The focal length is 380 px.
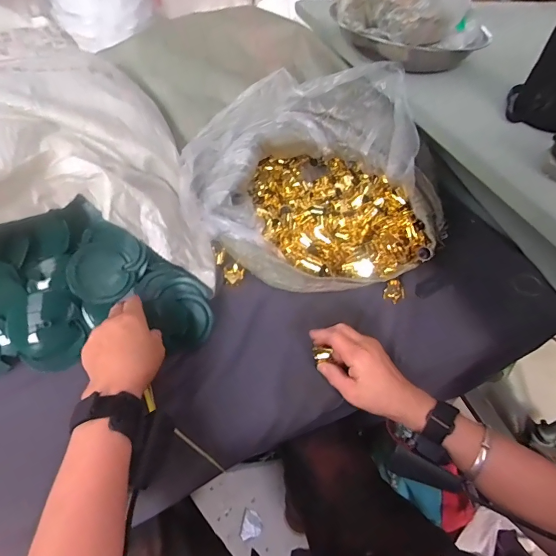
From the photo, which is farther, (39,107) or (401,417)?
(39,107)

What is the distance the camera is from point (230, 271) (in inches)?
21.59

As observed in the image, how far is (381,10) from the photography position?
1.759ft

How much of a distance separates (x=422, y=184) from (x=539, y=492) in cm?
42.0

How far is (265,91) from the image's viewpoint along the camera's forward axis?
569mm

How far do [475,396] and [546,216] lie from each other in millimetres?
522

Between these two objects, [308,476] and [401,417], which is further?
[308,476]

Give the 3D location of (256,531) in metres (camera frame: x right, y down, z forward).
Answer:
(-0.043, 0.505, 0.760)

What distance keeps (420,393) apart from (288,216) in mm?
305

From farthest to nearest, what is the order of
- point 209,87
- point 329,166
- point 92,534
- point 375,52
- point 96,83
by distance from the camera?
point 329,166 → point 209,87 → point 375,52 → point 96,83 → point 92,534

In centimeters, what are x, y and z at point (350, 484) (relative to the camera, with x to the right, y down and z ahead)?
(8.7, 24.8, 45.9)

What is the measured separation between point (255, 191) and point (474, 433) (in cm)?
44.3

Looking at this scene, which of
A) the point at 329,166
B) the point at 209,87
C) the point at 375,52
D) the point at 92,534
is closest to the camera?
the point at 92,534

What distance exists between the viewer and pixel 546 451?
897 mm

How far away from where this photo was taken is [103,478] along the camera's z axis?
0.288m

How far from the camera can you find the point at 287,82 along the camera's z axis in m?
0.572

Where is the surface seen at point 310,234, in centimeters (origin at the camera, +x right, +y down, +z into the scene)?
(4.7, -6.3, 55.2)

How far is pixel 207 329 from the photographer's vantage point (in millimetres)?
480

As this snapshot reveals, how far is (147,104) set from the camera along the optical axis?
0.600 m

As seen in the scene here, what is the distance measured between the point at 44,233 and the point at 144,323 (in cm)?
20.9

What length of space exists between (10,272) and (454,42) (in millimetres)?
694

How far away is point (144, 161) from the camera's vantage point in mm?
518

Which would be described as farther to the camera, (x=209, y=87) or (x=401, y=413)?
(x=209, y=87)
